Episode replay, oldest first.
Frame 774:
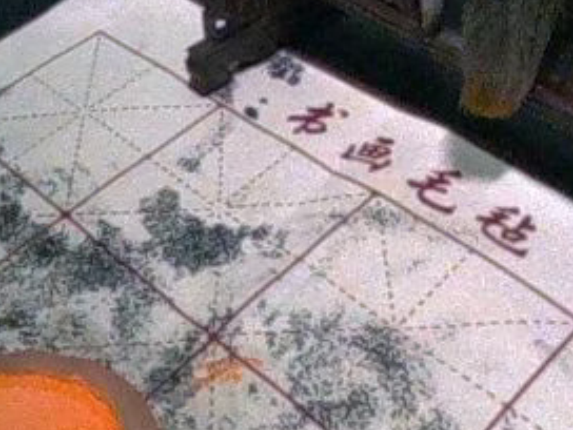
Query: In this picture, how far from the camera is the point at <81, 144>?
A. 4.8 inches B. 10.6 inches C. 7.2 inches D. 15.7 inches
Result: D
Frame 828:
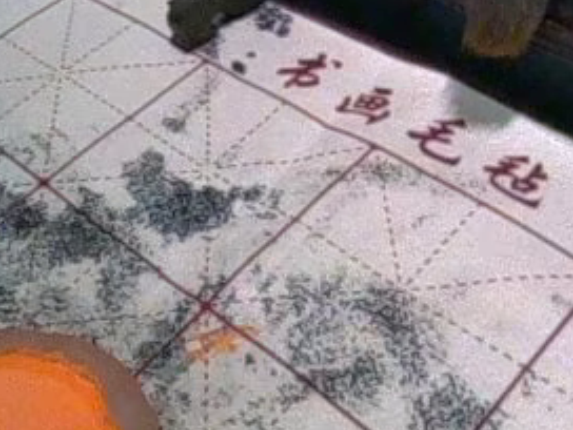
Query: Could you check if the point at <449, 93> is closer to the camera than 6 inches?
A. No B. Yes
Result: A
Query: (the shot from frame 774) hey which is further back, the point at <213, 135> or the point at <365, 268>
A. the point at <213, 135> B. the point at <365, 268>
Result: A
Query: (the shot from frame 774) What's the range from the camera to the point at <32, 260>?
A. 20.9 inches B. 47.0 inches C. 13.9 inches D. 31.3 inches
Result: C
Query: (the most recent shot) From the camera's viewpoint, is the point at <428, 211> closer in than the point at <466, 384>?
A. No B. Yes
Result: A
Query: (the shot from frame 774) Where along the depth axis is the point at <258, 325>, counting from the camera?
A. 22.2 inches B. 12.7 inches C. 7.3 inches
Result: B
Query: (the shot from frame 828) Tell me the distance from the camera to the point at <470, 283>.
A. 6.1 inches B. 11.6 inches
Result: B
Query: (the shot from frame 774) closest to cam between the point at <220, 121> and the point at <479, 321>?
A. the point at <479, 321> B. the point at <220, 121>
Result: A
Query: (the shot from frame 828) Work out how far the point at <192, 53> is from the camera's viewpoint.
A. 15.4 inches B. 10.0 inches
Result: A
